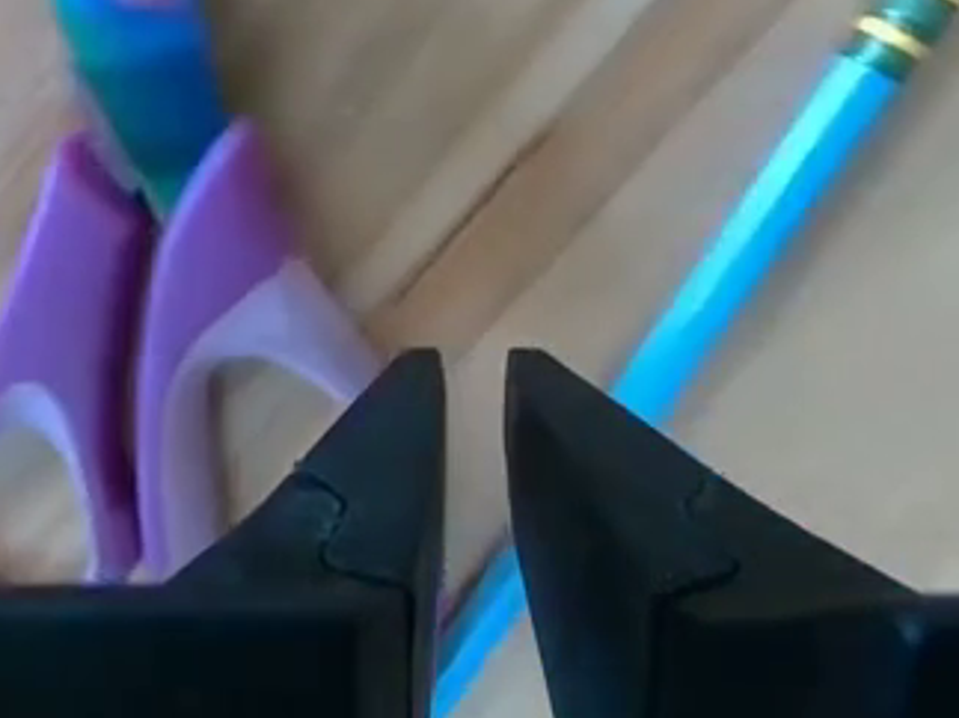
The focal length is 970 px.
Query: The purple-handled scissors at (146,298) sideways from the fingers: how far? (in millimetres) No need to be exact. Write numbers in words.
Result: Forty-four millimetres to the left
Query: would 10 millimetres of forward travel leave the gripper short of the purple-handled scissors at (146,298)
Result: Yep
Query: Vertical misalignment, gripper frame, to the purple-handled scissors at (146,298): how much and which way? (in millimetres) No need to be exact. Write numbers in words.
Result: Two millimetres up
